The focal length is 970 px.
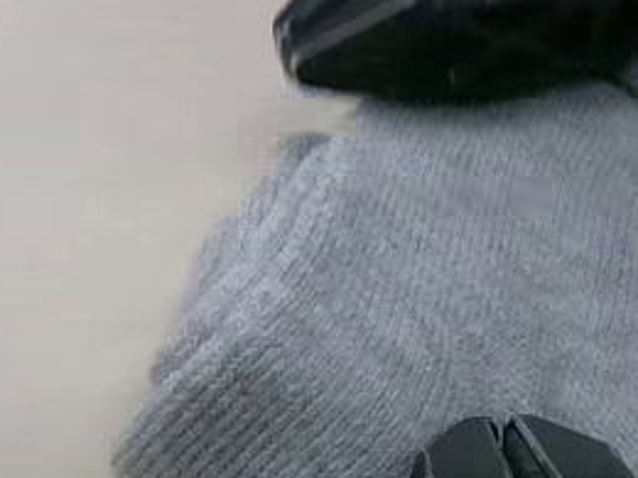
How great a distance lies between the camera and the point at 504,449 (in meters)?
0.083

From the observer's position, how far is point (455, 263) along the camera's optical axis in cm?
10.9

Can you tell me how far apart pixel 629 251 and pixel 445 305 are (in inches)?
1.11

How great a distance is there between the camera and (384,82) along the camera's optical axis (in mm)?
123

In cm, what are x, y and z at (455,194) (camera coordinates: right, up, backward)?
(1.6, 0.5, -11.7)

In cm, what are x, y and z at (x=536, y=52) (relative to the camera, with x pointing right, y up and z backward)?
(2.7, 2.3, -12.4)

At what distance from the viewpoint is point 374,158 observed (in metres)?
0.116

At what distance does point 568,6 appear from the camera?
0.389ft

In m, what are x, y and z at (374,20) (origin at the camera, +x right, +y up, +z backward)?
(0.007, 0.025, -0.118)

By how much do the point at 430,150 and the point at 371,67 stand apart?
0.012 m

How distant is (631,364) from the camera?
0.109 metres

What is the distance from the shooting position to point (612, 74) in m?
0.133

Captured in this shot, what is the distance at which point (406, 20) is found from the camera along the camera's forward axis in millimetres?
118

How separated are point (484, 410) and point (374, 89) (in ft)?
0.145

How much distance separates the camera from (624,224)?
12.0cm
